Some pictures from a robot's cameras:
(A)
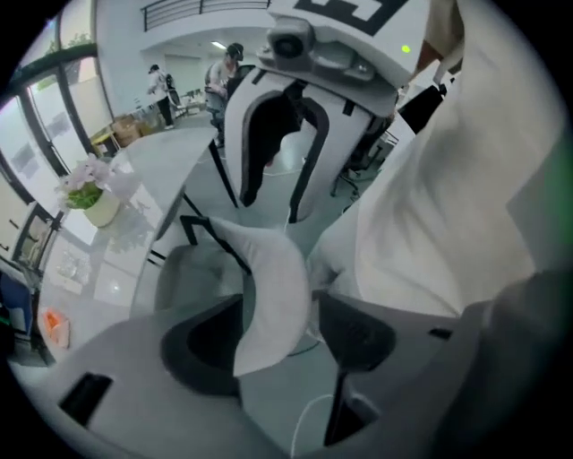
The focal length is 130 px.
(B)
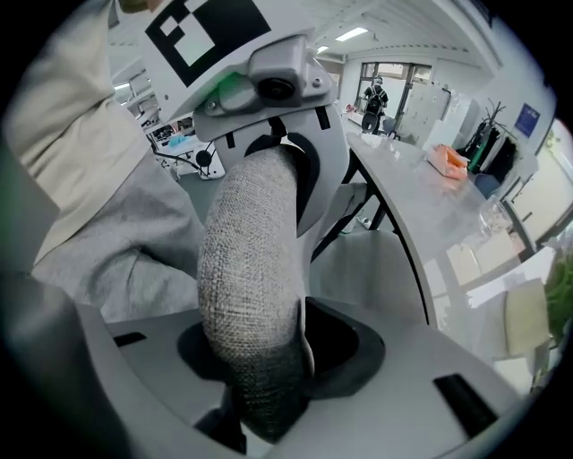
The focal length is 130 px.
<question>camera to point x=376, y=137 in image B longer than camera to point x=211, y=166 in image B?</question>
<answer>no</answer>
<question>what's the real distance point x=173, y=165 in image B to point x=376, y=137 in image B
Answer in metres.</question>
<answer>The distance is about 1.98 metres.</answer>
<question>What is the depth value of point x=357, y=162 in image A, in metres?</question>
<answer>Looks like 1.24 metres.</answer>
